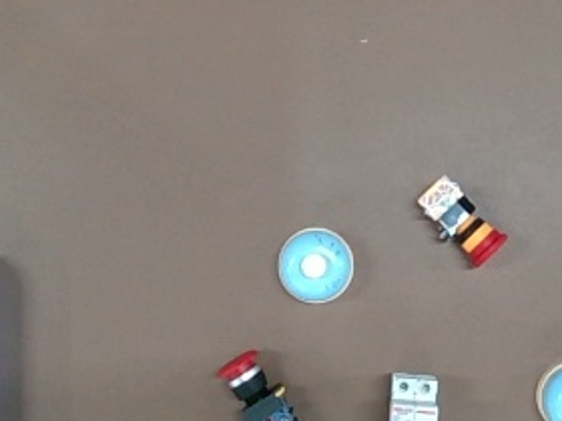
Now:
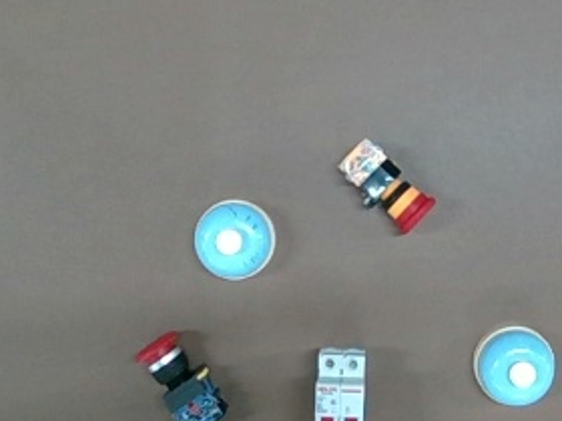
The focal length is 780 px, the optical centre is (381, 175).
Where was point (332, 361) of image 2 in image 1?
[406, 384]
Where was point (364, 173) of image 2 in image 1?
[441, 208]
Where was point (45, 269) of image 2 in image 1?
[136, 286]
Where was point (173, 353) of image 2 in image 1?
[253, 371]
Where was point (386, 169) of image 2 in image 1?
[462, 205]
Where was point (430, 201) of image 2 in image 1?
[502, 237]
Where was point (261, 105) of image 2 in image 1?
[347, 140]
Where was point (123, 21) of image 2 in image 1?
[222, 58]
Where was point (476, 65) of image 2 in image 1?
[548, 112]
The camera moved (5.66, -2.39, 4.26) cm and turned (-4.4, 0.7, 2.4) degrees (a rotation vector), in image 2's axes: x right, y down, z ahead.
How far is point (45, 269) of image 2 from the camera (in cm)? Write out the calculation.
Same point in image 1: (136, 286)
Lens distortion: small
With the camera's turn undone = (136, 286) rotated by (4.4, -0.7, -2.4) degrees = (131, 236)
Shift in x = 131 − 45 = 86 px
Pixels from centre = 131 − 381 = -250 px
Depth = (focal length × move right − pixels from centre × move ahead) ÷ shift = (780 × 5.66 − (-250) × 4.26) ÷ 86 = (4414.8 − (-1065)) ÷ 86 = 5479.8 ÷ 86 = 63.7 cm
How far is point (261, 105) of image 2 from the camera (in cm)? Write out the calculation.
Same point in image 1: (347, 140)
Lens distortion: small
With the camera's turn undone = (347, 140) rotated by (4.4, -0.7, -2.4) degrees = (334, 81)
Shift in x = 334 − 261 = 73 px
Pixels from centre = 334 − 381 = -47 px
Depth = (focal length × move right − pixels from centre × move ahead) ÷ shift = (780 × 5.66 − (-47) × 4.26) ÷ 73 = (4414.8 − (-200.22)) ÷ 73 = 4615.02 ÷ 73 = 63.2 cm
